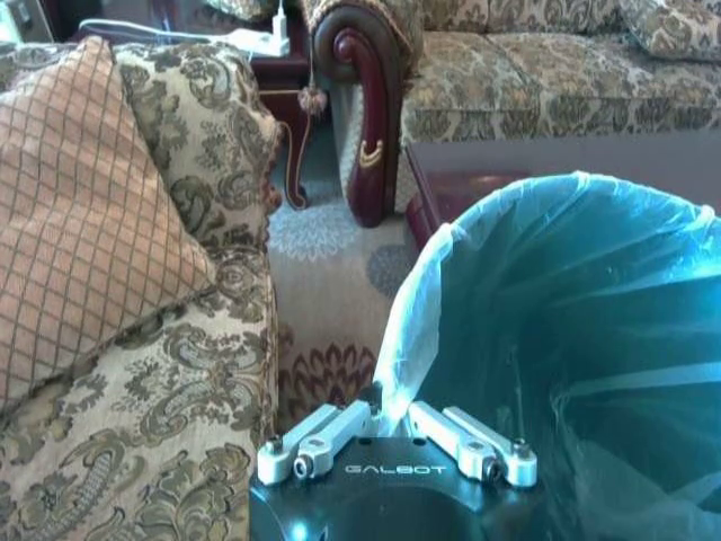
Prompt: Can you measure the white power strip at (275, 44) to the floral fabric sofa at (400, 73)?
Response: approx. 16.9 in

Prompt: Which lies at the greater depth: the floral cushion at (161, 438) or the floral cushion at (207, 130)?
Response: the floral cushion at (207, 130)

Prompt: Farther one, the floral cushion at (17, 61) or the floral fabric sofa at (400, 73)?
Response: the floral fabric sofa

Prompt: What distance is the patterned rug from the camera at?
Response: approx. 52.3 in

